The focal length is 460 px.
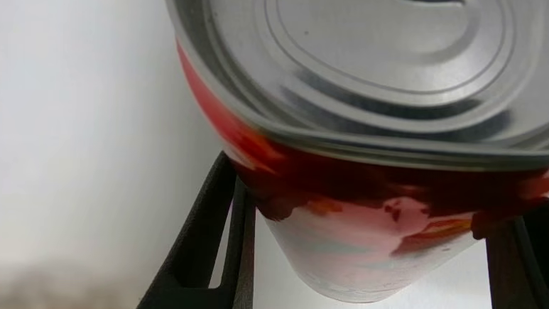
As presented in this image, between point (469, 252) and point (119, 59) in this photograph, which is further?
point (119, 59)

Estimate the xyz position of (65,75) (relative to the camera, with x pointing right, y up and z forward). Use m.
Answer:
(-0.114, 0.043, 0.267)

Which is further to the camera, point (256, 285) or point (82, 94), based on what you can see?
point (82, 94)

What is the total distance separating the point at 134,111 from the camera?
26.1 centimetres

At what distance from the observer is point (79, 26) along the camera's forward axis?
27.1cm

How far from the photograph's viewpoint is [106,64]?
26.6cm

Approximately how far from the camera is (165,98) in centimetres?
26.1

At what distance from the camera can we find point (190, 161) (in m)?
0.26

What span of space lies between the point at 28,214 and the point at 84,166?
0.127ft

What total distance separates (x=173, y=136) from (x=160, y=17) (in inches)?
2.68

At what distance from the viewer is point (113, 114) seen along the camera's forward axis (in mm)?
262

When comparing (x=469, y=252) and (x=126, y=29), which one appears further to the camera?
(x=126, y=29)

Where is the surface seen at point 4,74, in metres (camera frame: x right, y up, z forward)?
(-0.148, 0.044, 0.272)

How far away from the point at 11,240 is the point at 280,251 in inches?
5.67

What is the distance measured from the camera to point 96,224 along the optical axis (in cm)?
25.6

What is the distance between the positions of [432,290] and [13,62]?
0.26m

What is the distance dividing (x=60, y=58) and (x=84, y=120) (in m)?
0.04

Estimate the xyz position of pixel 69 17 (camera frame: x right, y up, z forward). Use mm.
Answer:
(-113, 76, 272)

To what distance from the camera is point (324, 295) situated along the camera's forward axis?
0.24 meters

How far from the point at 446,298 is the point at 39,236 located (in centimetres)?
21.9

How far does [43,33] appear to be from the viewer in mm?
273
